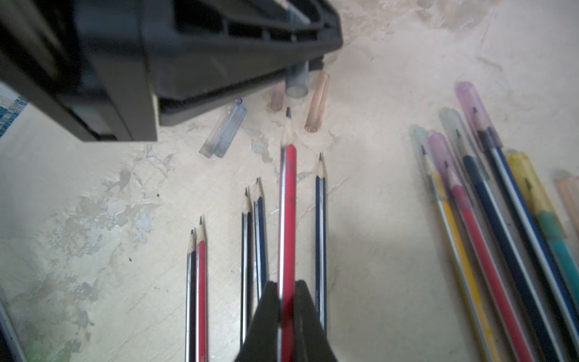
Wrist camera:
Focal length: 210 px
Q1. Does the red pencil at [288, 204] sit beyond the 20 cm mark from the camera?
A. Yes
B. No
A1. B

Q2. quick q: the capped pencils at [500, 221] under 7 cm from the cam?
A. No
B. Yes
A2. A

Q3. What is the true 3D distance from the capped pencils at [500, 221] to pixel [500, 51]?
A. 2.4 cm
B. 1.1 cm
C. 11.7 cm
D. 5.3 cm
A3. C

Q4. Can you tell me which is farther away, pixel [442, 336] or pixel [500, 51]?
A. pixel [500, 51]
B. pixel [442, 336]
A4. A

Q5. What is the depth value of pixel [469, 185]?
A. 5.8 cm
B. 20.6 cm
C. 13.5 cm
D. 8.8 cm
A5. C

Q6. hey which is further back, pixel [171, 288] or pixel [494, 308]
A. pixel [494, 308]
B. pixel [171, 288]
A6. B

